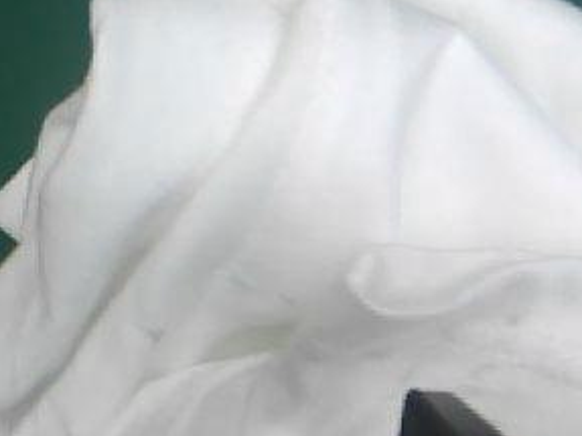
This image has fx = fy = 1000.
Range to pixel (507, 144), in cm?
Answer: 21.6 cm.
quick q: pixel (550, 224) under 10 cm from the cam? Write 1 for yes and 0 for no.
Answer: 0
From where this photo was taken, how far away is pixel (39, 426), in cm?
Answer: 24.4 cm.
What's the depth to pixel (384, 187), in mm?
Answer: 222 mm.
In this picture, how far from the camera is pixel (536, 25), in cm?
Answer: 21.7 cm.
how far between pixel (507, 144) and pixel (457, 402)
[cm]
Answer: 10.7 cm.
